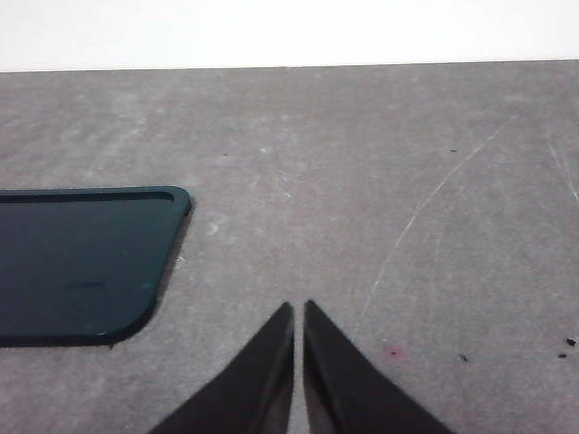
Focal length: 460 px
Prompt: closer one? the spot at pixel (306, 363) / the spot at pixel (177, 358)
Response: The spot at pixel (306, 363).

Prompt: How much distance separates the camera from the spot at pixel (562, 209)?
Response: 36.0 centimetres.

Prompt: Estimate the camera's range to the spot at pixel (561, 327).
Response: 26.3 centimetres.

